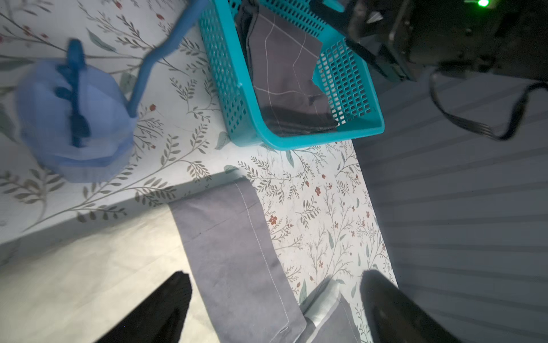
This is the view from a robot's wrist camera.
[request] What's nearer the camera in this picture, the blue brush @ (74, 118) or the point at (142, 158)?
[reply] blue brush @ (74, 118)
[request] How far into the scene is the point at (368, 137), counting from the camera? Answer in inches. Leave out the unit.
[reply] 21.6
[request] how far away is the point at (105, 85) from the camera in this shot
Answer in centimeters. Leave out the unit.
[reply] 11.8
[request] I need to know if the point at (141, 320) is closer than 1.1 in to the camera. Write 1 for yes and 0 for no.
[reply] 0
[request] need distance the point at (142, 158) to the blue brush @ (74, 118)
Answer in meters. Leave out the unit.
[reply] 0.105
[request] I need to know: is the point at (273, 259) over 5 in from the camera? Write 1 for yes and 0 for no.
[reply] 1
